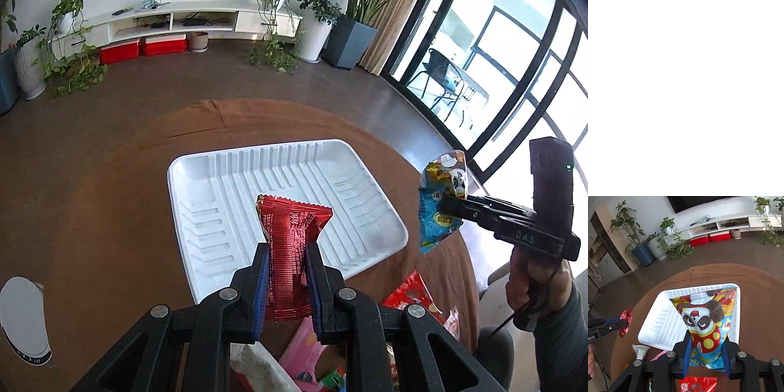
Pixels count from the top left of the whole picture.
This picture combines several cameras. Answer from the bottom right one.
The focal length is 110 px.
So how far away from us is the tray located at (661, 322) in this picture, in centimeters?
The camera is 32.8 cm from the tray located at (661, 322).
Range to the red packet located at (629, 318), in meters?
It's roughly 0.239 m from the lens.
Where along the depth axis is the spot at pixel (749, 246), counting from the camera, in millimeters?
1254 mm.
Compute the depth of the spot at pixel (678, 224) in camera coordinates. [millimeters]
Maybe 1807 mm.
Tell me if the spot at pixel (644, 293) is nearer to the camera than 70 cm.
Nope
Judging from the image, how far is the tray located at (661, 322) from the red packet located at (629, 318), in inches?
About 4.4 in.
